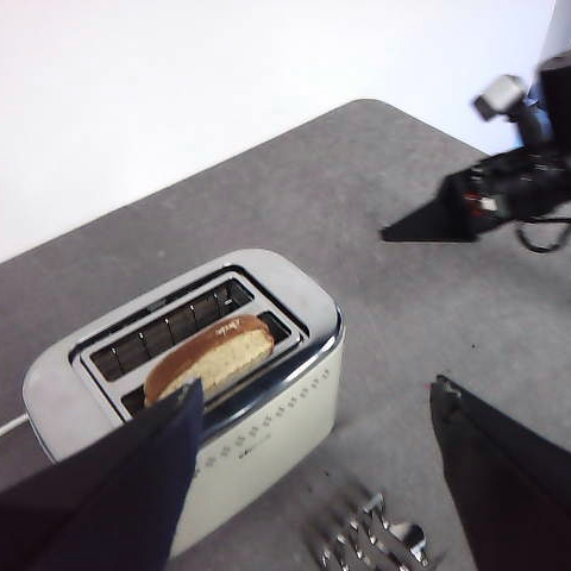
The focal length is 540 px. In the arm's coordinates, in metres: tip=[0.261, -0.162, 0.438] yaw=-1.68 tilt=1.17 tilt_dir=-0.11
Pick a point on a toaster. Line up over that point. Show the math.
Toaster: at (274, 406)
Going straight down, the gripper lands: below the picture
Error right in the picture ≈ -0.035 m
Error up in the picture ≈ 0.167 m
Picture right, in the arm's axes = (cos(yaw), sin(yaw)) = (cos(-1.68), sin(-1.68)) = (-0.109, -0.994)
Picture up, in the arm's axes = (-sin(yaw), cos(yaw)) = (0.994, -0.109)
Move = error right × picture right + error up × picture up = -0.035 × (-0.109, -0.994) + 0.167 × (0.994, -0.109) = (0.170, 0.017) m
Target = tip + move = (0.261, -0.162) + (0.170, 0.017) = (0.431, -0.145) m
Length of the move = √(0.170² + 0.017²) = 0.171 m
Lined up already (within 0.02 m)? 0.171 ≥ 0.02, so no
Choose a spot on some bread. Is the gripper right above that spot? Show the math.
Bread: at (211, 358)
Going straight down, the gripper lands: below the picture
Error right in the picture ≈ -0.078 m
Error up in the picture ≈ 0.171 m
Picture right, in the arm's axes = (cos(yaw), sin(yaw)) = (cos(-1.68), sin(-1.68)) = (-0.109, -0.994)
Picture up, in the arm's axes = (-sin(yaw), cos(yaw)) = (0.994, -0.109)
Move = error right × picture right + error up × picture up = -0.078 × (-0.109, -0.994) + 0.171 × (0.994, -0.109) = (0.178, 0.059) m
Target = tip + move = (0.261, -0.162) + (0.178, 0.059) = (0.439, -0.103) m
Length of the move = √(0.178² + 0.059²) = 0.188 m
Lined up (within 0.02 m)? 0.188 ≥ 0.02, so no
